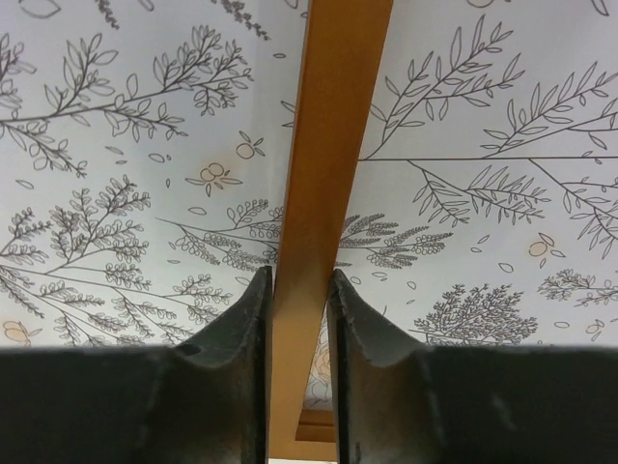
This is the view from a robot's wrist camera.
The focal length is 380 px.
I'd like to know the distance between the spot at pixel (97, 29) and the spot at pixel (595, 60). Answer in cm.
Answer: Approx. 15.0cm
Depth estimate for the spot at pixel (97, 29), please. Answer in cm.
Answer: Approx. 10.8cm
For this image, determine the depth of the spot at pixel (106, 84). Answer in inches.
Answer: Approx. 4.6in
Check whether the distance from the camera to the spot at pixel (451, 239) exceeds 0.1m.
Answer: Yes
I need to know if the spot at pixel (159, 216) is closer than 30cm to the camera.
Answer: Yes
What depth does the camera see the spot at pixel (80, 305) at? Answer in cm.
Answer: Approx. 16.7cm
